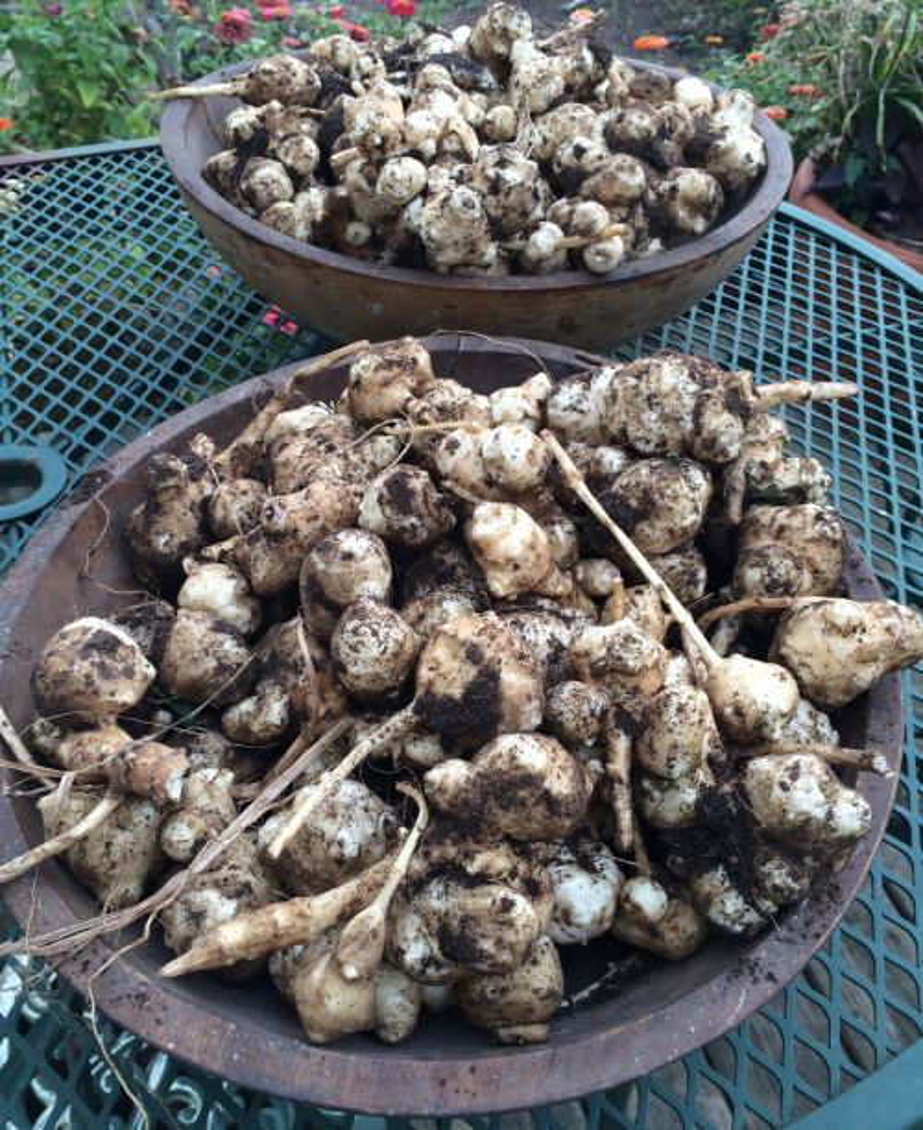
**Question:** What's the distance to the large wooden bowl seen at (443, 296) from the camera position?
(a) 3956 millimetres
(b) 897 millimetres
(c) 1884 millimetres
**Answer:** (b)

